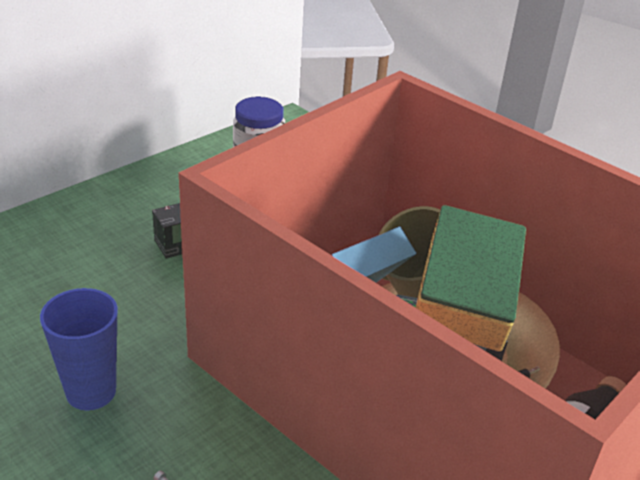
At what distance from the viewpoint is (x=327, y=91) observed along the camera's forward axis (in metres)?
3.025

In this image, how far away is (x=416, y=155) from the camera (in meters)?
0.915

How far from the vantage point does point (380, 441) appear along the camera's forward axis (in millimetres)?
674

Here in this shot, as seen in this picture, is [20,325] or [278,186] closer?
[278,186]

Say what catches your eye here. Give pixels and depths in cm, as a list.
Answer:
- sponge (473, 276): 66.7 cm

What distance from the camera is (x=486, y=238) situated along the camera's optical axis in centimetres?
70.1

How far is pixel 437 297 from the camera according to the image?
2.115 feet

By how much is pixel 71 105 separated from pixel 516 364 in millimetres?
602

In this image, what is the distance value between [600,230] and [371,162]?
25.3 cm

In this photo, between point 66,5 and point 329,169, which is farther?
point 66,5

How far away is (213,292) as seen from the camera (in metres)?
0.760

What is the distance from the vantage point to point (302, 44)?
2241 mm

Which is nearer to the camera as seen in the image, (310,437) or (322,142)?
(310,437)

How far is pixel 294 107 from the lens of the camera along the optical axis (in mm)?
1275

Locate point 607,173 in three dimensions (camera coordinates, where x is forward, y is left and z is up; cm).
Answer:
(76.2, -25.9, 6.0)

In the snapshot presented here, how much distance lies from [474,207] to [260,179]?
0.242m

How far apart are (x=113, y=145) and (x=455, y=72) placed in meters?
2.315

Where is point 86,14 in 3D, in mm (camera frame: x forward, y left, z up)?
(972, 269, 259)
